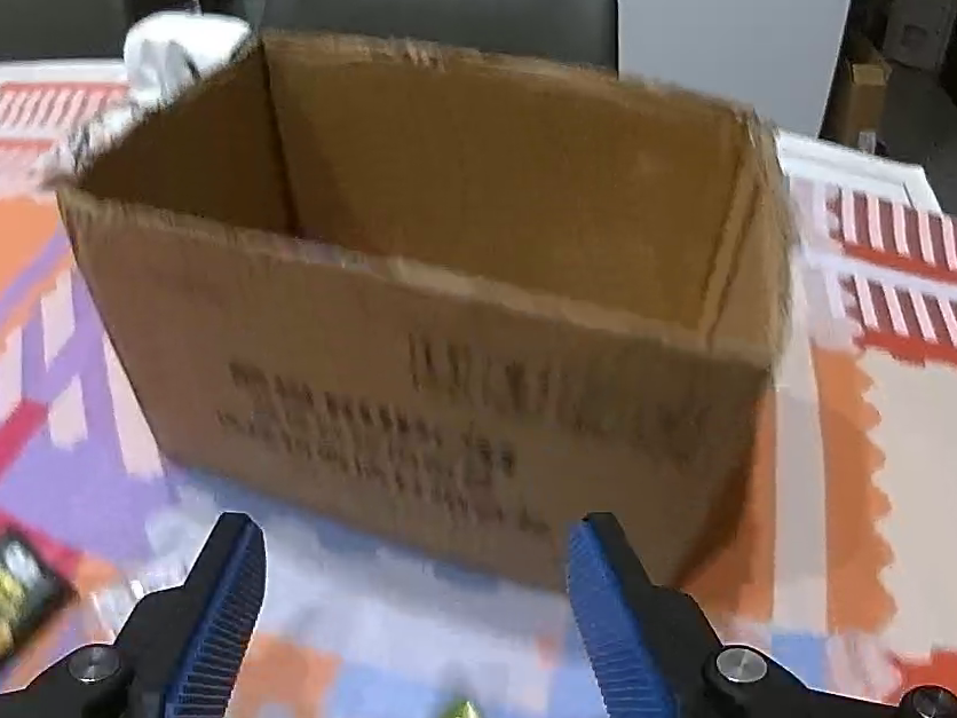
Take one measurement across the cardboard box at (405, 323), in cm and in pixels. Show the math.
Actual size ≈ 20.2 cm
Edges: (356, 525), (471, 53)
Size in pixels = sqrt((471 - 356)^2 + (525 - 53)^2) = 486 px
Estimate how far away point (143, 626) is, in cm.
8.8
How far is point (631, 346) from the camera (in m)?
0.162
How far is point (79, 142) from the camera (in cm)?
48.3
